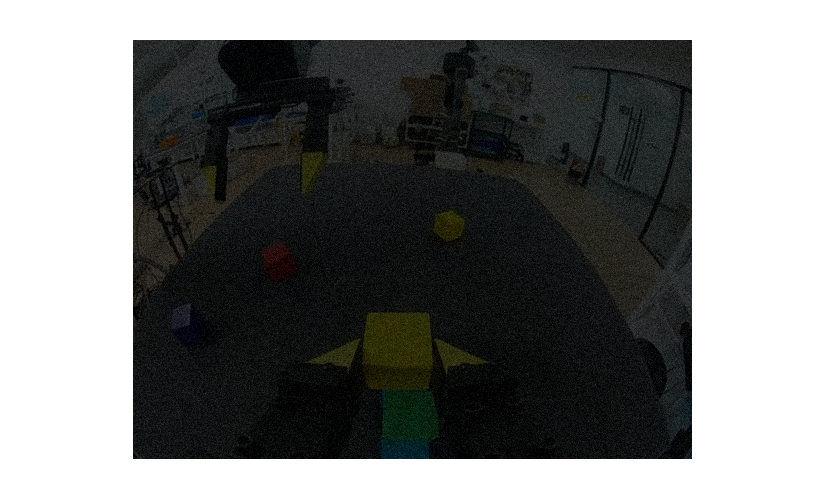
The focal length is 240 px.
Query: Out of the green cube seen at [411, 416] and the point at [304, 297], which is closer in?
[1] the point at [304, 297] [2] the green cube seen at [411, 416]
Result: [2] the green cube seen at [411, 416]
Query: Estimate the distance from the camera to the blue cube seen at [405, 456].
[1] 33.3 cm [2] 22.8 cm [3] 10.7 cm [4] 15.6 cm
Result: [3] 10.7 cm
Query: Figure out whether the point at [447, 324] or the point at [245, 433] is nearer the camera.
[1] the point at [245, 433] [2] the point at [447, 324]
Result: [1] the point at [245, 433]
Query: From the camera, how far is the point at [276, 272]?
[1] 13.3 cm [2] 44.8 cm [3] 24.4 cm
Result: [3] 24.4 cm
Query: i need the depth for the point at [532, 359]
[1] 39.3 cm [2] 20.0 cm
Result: [2] 20.0 cm
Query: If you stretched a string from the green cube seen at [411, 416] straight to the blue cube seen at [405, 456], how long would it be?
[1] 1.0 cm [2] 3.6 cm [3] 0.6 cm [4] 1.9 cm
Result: [2] 3.6 cm
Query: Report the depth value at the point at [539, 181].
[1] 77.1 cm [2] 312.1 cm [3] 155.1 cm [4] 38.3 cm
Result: [2] 312.1 cm
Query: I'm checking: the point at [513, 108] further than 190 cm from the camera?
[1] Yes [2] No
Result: [1] Yes
